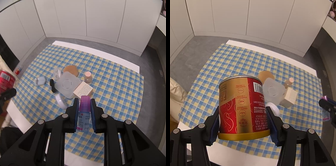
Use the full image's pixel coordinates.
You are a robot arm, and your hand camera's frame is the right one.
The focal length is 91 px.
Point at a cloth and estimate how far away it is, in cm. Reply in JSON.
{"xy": [244, 59], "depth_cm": 39.4}
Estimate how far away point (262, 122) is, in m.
0.082
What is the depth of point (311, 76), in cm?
38.0
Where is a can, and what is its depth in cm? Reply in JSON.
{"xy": [242, 108], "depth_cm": 8.1}
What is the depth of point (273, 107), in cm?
24.3
